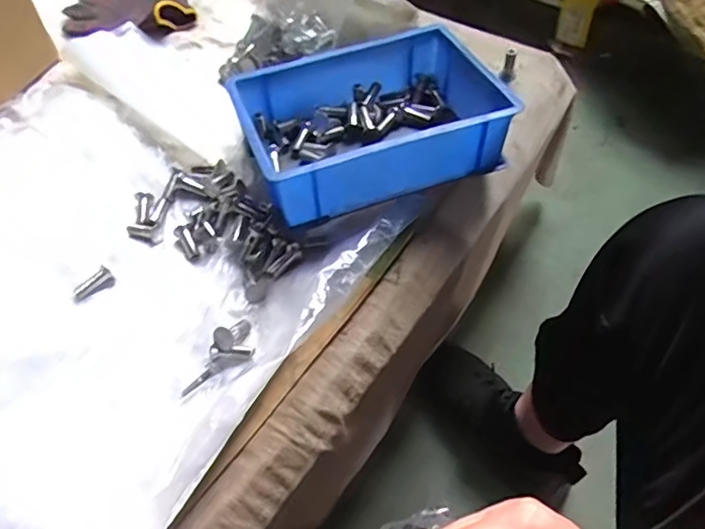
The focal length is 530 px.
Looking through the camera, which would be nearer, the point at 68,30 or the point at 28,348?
the point at 28,348

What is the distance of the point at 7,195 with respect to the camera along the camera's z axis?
0.505 m

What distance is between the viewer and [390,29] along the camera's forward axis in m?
0.598

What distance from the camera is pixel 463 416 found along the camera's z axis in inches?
26.92

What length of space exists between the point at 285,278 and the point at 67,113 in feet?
1.023

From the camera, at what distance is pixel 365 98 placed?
22.77 inches

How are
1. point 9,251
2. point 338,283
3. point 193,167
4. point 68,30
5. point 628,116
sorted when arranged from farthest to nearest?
point 628,116
point 68,30
point 193,167
point 9,251
point 338,283

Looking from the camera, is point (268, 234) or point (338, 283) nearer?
point (338, 283)

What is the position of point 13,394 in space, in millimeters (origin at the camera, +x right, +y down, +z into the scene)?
(-263, 101, 410)

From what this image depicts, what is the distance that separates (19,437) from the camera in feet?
1.277

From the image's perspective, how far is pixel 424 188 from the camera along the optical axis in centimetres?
52.0

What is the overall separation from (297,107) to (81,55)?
0.261 metres

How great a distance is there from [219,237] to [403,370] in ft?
0.827

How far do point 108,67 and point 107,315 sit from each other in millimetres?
308

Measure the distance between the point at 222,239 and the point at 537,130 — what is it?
1.203 ft

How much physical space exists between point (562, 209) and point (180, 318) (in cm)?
68.2

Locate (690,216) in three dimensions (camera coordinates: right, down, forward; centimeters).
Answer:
(24.0, -3.4, 37.6)

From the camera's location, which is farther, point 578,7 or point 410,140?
point 578,7

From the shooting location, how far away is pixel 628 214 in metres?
0.911

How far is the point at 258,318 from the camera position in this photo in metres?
0.456

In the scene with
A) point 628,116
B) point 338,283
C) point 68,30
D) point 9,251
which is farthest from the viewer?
point 628,116

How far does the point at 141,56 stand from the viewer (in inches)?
24.26

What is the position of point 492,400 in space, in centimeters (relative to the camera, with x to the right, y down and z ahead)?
(17.2, 16.8, 65.0)
